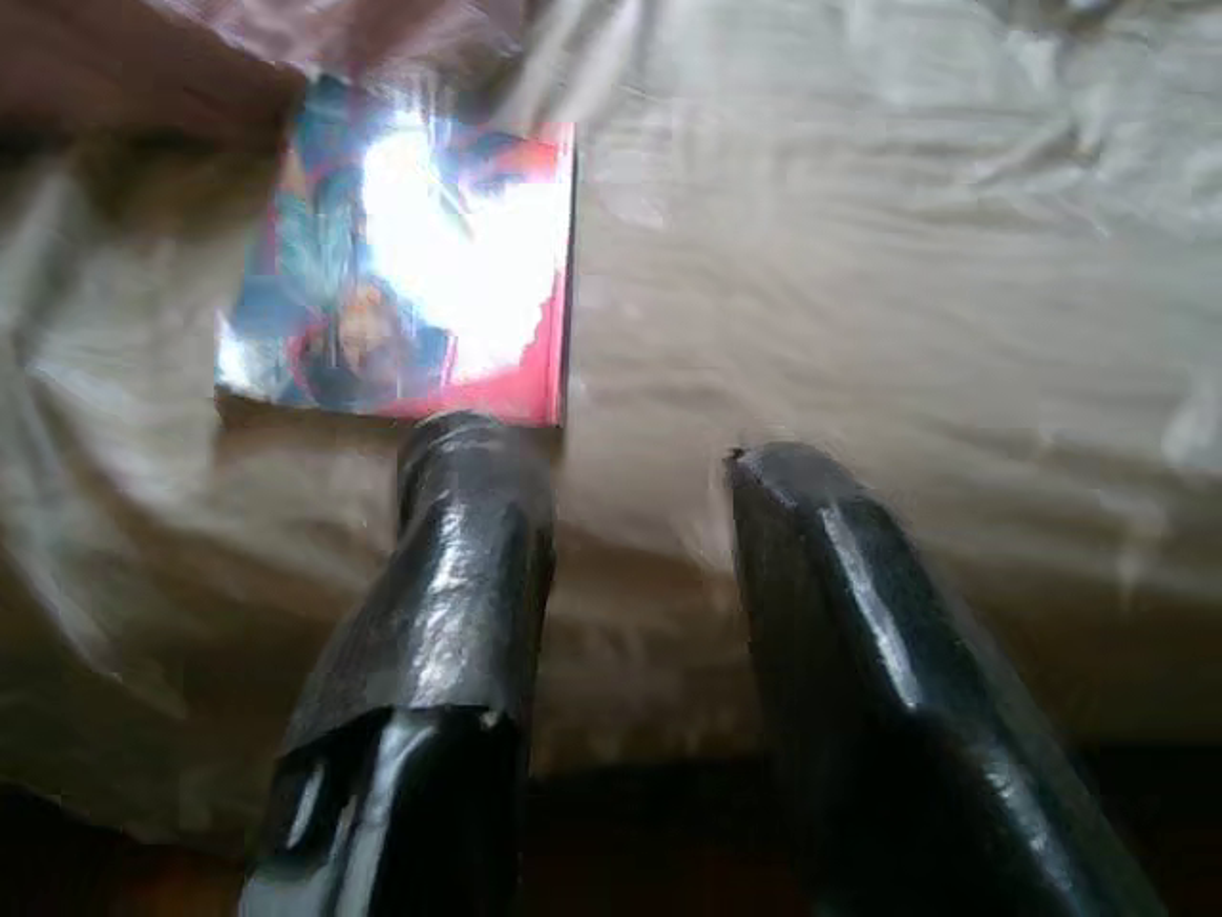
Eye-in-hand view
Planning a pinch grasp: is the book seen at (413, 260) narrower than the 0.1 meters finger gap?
No.
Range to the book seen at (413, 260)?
Approximately 0.383 meters.
